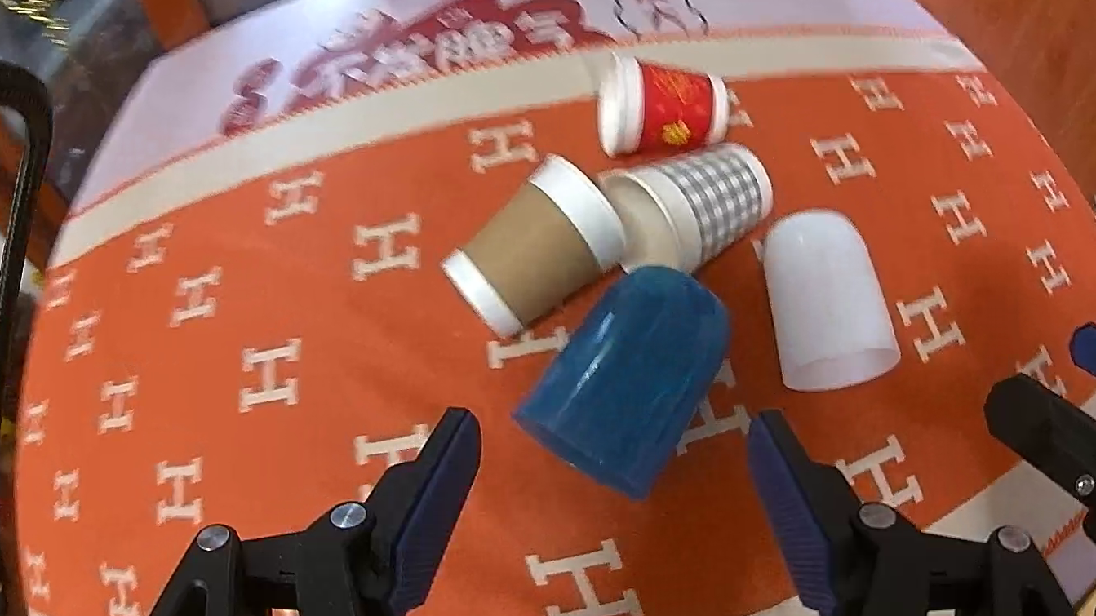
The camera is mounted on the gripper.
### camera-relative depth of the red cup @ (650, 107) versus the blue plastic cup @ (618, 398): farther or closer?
Farther.

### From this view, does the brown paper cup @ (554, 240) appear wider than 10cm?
No.

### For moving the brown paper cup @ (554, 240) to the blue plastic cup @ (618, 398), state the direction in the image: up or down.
Down.

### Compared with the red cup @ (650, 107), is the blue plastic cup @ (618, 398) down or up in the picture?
Down.

